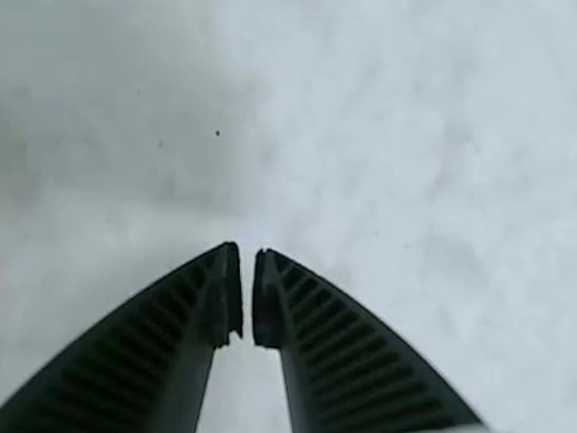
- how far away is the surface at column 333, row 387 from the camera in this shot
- It's about 9 cm away.
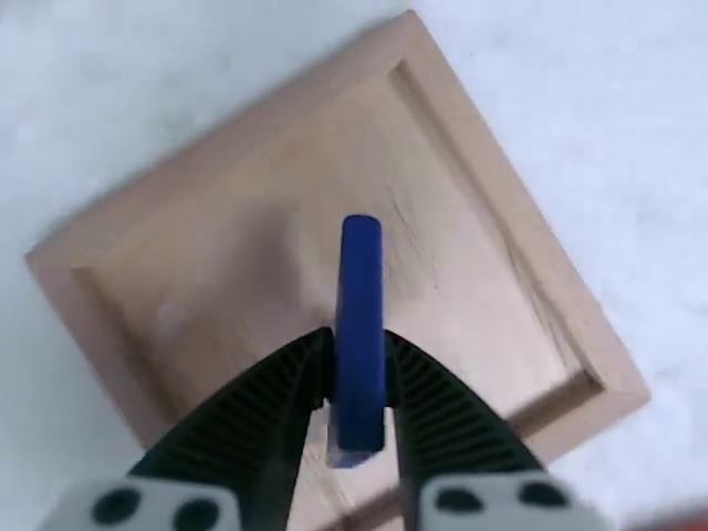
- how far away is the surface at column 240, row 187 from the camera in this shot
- It's about 13 cm away.
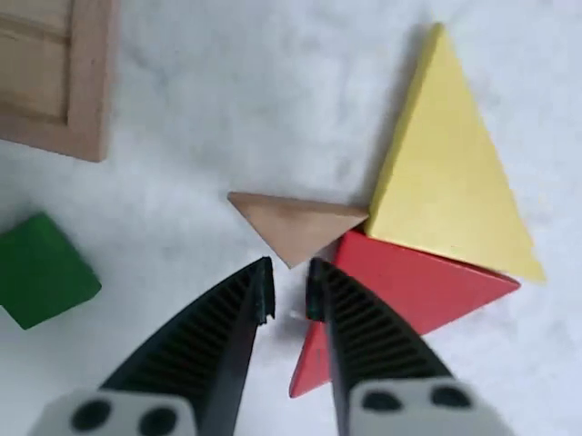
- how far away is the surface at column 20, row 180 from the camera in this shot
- It's about 14 cm away.
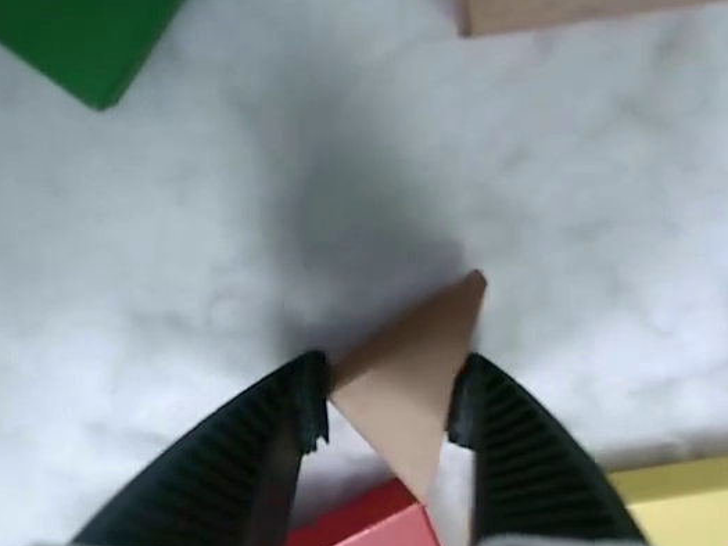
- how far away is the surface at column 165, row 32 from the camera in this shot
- It's about 9 cm away.
